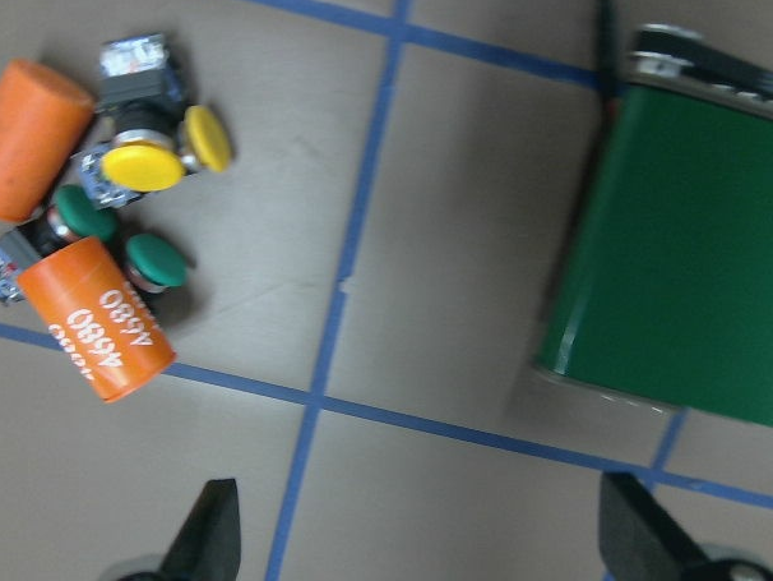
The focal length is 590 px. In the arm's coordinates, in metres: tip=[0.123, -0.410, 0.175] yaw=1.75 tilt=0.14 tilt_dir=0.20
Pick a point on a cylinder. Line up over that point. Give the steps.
Cylinder: at (37, 114)
Going straight down, the gripper lands at: (388, 278)
Gap right in the picture ≈ -0.182 m
Gap up in the picture ≈ 0.104 m
Picture right, in the arm's axes = (cos(yaw), sin(yaw)) = (cos(1.75), sin(1.75)) = (-0.178, 0.984)
Picture up, in the arm's axes = (-sin(yaw), cos(yaw)) = (-0.984, -0.178)
Move = gap right × picture right + gap up × picture up = -0.182 × (-0.178, 0.984) + 0.104 × (-0.984, -0.178) = (-0.070, -0.198) m
Target = tip + move = (0.123, -0.410) + (-0.070, -0.198) = (0.053, -0.608) m
Length of the move = √((-0.070)² + (-0.198)²) = 0.210 m
Lined up to begin with (within 0.02 m)? 0.210 ≥ 0.02, so no
